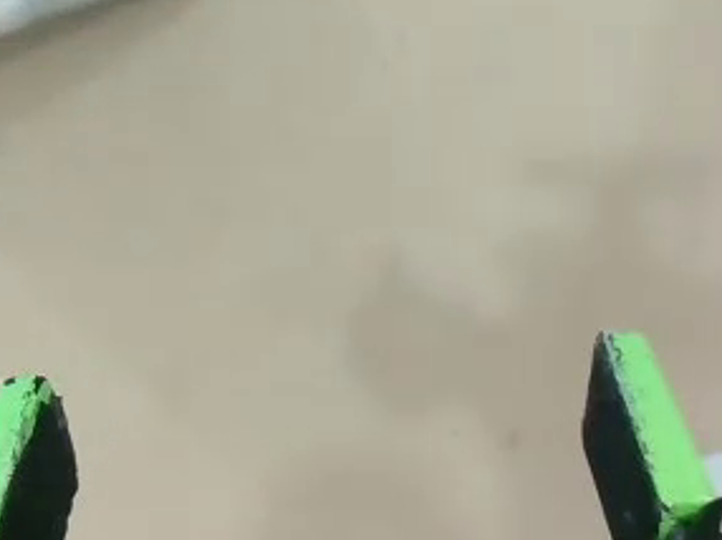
1. For this image, determine the depth of point x=710, y=531. [meters]
0.091 m.
2. From where this photo was taken, how far away is point x=571, y=387? [meters]
0.423 m.
3. How far is it from point x=473, y=36 over to point x=379, y=59? [meters]
0.047 m.
